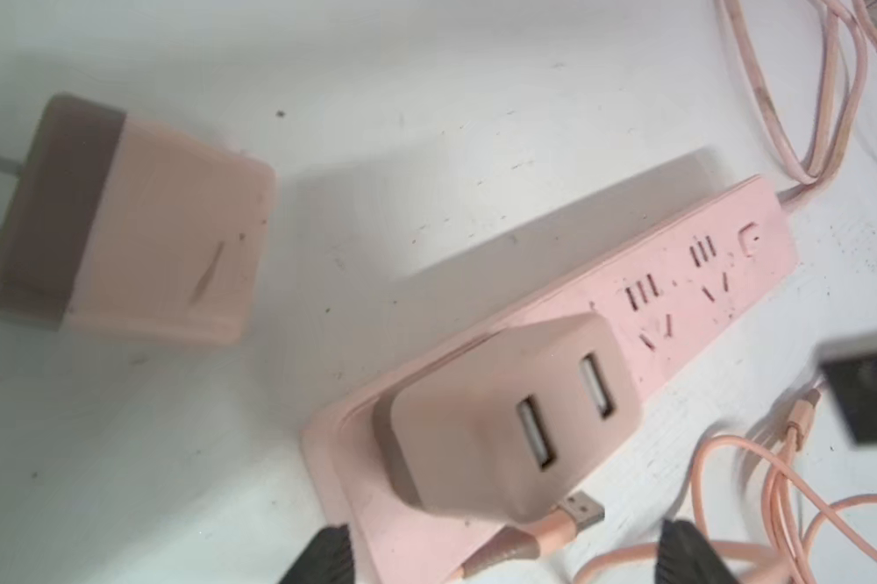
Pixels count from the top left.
Input: Slicing the image top to bottom at a point between the plugged adapter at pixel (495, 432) and the power strip, would the plugged adapter be in the right or left half?
A. right
B. left
Output: B
Input: In standard image coordinates, is the x value of the power strip less than half the image width?
A. yes
B. no
Output: B
Input: Towing the plugged adapter and the power strip away from the lens together, is the power strip the trailing one?
A. no
B. yes
Output: A
